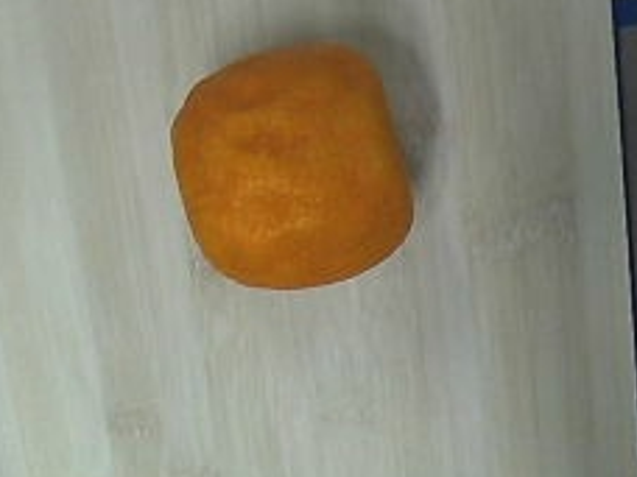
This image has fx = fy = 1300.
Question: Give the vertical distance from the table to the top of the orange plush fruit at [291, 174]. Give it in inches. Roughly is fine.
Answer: 3

